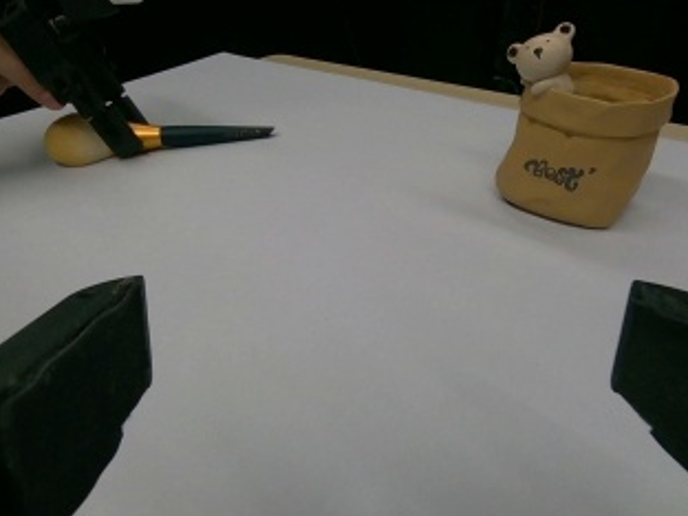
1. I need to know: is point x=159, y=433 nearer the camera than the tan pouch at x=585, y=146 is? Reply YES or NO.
YES
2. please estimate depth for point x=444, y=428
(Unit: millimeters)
186 millimeters
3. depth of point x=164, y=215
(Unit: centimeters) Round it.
33 centimeters
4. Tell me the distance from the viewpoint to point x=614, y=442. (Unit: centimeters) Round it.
18 centimeters
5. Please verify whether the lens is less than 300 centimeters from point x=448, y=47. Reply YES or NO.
YES
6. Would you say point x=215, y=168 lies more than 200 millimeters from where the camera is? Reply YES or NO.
YES
